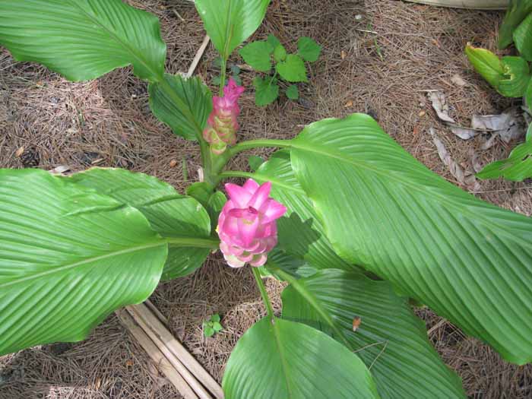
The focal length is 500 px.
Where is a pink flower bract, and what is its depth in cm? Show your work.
Pixel: (248, 223)
Edge pixels: (242, 266), (255, 182)
Span in the image = √((255 - 242)² + (266 - 182)²) = 85 px
Physical span ≈ 11.3 cm
Distance = focal length × physical span / span in the image = 500 × 11.3 / 85 = 66.5 cm
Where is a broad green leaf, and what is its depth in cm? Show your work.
Pixel: (377, 333)
Edge pixels: (305, 278), (463, 397)
Span in the image = √((463 - 305)² + (397 - 278)²) = 198 px
Physical span ≈ 29.0 cm
Distance = focal length × physical span / span in the image = 500 × 29.0 / 198 = 73.2 cm
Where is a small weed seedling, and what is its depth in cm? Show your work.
Pixel: (280, 68)
Edge pixels: (253, 80), (319, 45)
Span in the image = √((319 - 253)² + (80 - 45)²) = 75 px
Physical span ≈ 14.9 cm
Distance = focal length × physical span / span in the image = 500 × 14.9 / 75 = 99.3 cm
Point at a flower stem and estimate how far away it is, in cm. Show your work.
Pixel: (257, 144)
Edge pixels: (227, 150), (290, 140)
Span in the image = √((290 - 227)² + (150 - 140)²) = 64 px
Physical span ≈ 10.9 cm
Distance = focal length × physical span / span in the image = 500 × 10.9 / 64 = 85.2 cm
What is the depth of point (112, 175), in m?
0.79
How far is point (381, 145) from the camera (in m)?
0.72
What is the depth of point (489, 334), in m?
0.61
